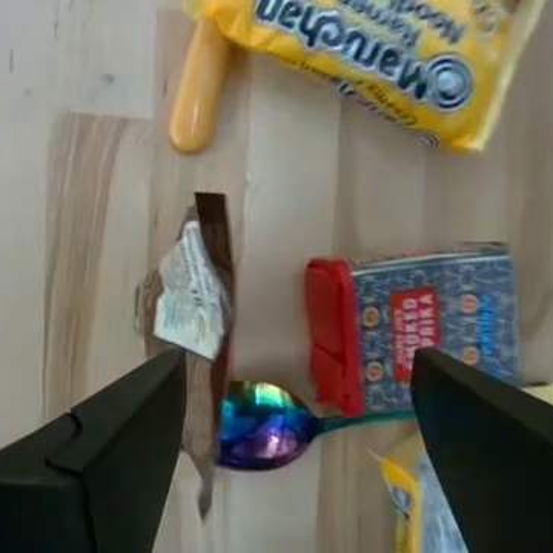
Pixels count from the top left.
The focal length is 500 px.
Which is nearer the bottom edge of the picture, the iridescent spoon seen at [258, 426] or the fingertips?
the iridescent spoon seen at [258, 426]
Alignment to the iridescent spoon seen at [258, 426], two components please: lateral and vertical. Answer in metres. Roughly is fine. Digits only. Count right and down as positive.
-0.01, +0.08
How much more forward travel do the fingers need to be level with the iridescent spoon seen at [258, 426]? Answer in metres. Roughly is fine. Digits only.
0.09
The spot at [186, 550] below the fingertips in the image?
yes
